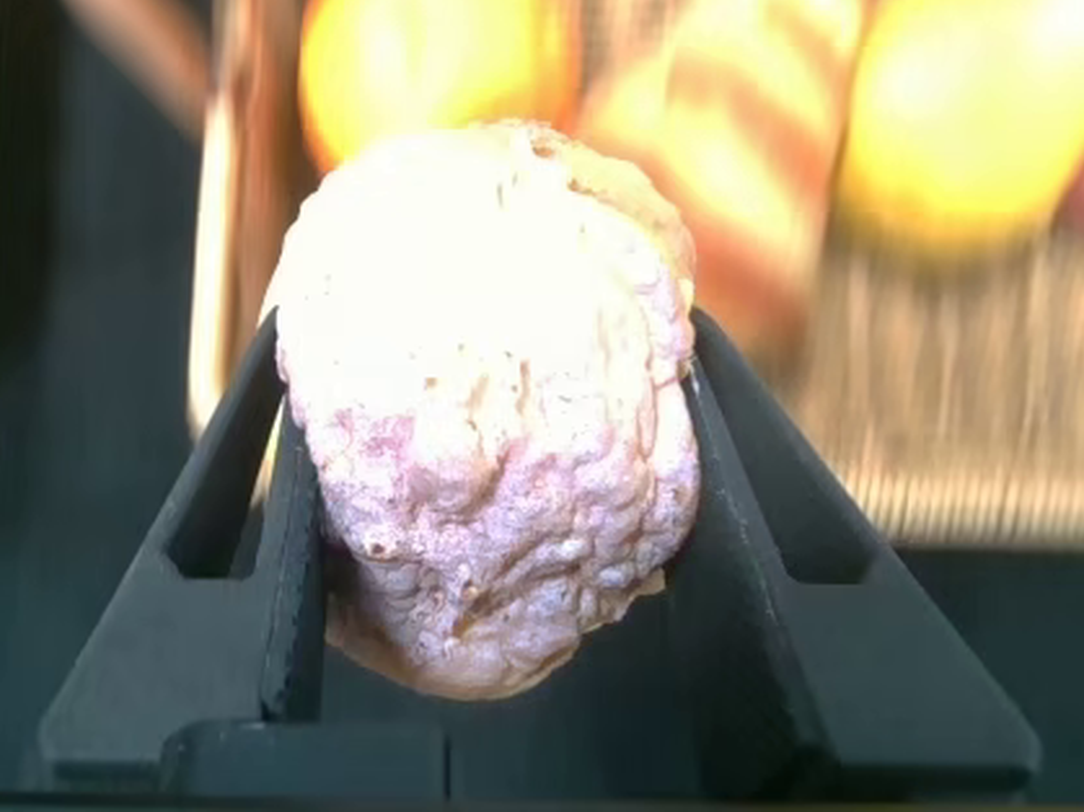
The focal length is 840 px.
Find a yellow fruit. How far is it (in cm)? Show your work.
Location: (441, 32)
Opposite edges: (302, 54), (564, 9)
Size in pixels = √((564 − 302)² + (54 − 9)²) = 266 px
Physical size ≈ 6.3 cm
Distance = focal length × physical size ÷ size in pixels = 840 × 6.3 ÷ 266 = 19.9 cm
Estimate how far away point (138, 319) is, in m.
0.262
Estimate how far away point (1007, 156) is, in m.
0.199
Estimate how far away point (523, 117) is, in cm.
19.7
